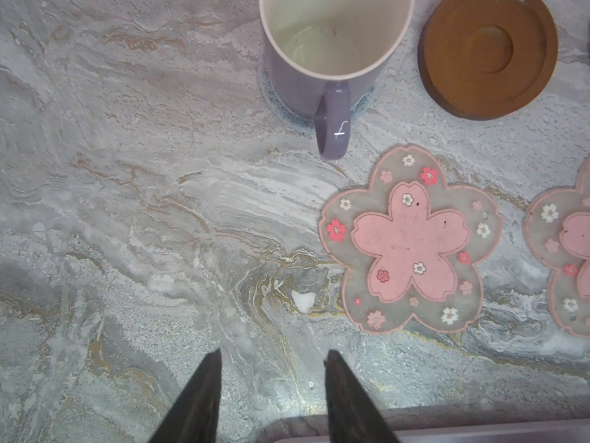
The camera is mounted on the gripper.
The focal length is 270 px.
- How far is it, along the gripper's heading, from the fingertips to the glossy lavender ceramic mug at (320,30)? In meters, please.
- That'd be 0.223 meters.
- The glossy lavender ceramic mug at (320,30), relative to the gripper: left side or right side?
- Pretty sure it's right.
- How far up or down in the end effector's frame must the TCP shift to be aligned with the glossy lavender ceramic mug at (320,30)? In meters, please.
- Move the gripper 0.113 meters up.
